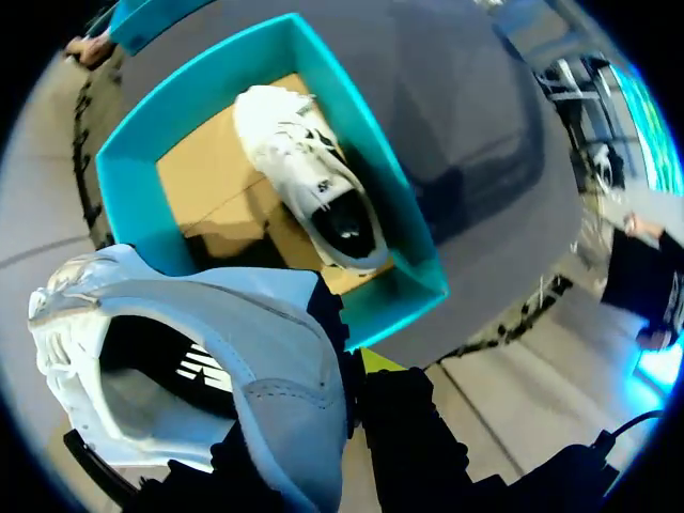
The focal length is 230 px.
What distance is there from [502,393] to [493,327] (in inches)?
25.44

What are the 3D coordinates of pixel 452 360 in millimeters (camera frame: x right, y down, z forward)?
(706, 623, 1198)

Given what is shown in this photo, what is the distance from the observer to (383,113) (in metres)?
0.295

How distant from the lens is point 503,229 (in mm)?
362

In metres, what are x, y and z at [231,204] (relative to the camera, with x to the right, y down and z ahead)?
(-0.160, -0.084, 0.299)

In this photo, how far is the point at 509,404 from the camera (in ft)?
2.424

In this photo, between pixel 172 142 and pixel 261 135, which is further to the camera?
pixel 172 142

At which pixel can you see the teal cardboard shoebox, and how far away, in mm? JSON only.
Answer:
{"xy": [369, 128], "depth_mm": 176}

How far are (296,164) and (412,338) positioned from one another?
13.71 inches

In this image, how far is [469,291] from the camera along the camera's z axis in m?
0.382

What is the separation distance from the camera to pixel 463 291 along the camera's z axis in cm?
37.9

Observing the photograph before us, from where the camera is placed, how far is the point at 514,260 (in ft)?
1.253

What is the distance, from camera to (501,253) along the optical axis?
1.226ft

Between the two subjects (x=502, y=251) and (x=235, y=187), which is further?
(x=502, y=251)

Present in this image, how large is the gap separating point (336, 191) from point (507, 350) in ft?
5.723

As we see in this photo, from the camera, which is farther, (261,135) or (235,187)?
(235,187)

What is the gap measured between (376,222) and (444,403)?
1.179 meters

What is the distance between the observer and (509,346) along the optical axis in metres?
1.260
